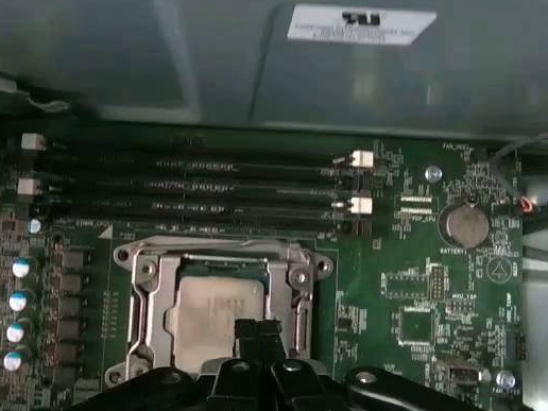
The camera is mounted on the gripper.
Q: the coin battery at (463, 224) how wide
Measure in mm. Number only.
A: 21
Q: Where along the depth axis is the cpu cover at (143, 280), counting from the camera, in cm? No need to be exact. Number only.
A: 19
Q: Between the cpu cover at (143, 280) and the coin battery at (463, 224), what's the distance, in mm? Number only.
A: 150
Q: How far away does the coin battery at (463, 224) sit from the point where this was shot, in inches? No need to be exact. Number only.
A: 8
